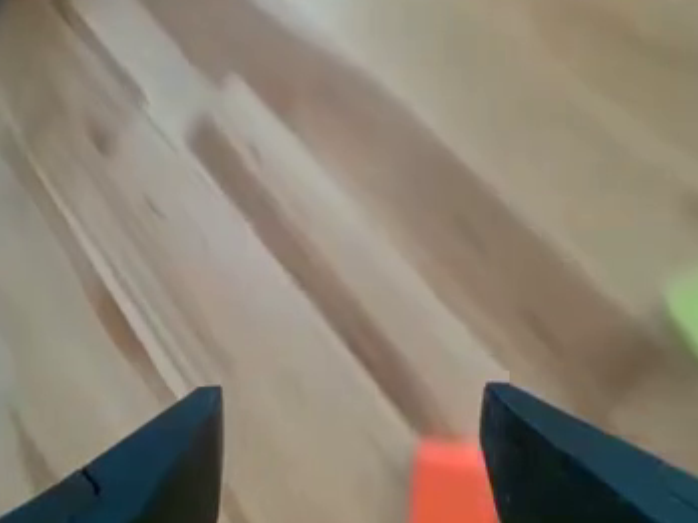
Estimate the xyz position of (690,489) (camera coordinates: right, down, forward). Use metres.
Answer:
(0.036, 0.024, 0.071)

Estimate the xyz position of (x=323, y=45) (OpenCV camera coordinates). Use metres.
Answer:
(-0.012, -0.100, 0.309)

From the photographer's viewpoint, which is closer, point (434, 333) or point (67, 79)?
point (434, 333)

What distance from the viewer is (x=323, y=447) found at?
0.277 m

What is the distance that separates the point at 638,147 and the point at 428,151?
7.9 cm

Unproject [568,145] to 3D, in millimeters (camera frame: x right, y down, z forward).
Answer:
(81, -43, 251)

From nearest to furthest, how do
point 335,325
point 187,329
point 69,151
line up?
point 335,325 < point 187,329 < point 69,151

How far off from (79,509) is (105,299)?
1.020ft

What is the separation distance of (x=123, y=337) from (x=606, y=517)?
310 millimetres

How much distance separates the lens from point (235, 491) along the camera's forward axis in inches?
11.56

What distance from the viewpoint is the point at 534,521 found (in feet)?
0.283

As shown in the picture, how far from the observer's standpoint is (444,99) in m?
0.277

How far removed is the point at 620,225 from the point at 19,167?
356mm

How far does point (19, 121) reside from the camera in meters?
0.415

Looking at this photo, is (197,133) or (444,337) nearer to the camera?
(444,337)

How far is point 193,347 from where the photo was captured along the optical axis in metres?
0.318

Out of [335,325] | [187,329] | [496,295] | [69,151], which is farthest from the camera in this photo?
[69,151]

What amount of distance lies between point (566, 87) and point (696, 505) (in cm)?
21.3

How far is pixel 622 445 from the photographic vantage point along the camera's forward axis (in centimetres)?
8.3

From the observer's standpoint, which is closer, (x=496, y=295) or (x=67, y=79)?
(x=496, y=295)

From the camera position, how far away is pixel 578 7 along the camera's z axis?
0.257 m

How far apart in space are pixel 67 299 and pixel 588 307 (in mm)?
282

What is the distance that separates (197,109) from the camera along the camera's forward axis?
341 mm
